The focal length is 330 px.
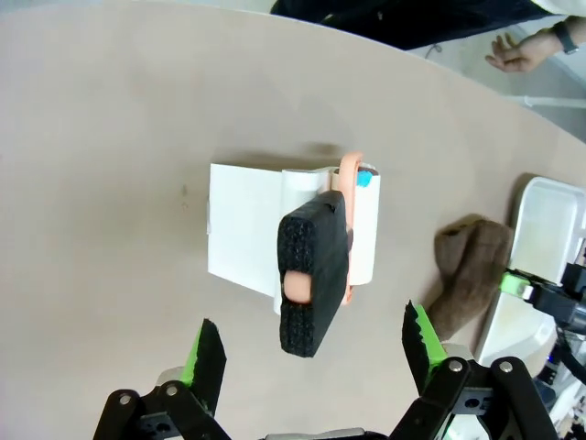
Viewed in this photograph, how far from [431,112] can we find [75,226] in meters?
0.397

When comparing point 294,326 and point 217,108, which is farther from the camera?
point 217,108

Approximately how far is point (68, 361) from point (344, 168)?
1.134 ft

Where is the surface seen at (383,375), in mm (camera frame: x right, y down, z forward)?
(121, 201, 443)

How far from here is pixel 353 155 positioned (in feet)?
0.823

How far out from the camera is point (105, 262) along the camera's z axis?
0.274 m

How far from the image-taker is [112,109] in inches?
9.45

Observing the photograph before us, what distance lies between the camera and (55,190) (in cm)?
23.9

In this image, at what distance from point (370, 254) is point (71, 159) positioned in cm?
28.2

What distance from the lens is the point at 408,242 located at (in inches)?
15.23

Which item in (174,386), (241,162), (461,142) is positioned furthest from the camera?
(461,142)

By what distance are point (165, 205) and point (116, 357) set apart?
0.572ft

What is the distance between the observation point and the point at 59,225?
0.249 metres

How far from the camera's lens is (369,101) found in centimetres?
32.0

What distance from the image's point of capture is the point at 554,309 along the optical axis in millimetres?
327

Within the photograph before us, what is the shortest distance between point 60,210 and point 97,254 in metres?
0.055

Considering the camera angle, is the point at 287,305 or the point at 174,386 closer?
the point at 174,386

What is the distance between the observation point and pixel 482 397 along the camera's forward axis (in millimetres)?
87

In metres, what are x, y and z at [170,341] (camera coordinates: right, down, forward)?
(-0.135, 0.109, 0.318)

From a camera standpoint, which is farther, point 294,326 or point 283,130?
point 283,130

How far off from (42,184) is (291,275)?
24.7 centimetres

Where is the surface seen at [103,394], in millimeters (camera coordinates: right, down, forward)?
(-226, 182, 306)

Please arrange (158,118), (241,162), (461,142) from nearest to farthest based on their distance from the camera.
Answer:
(158,118), (241,162), (461,142)
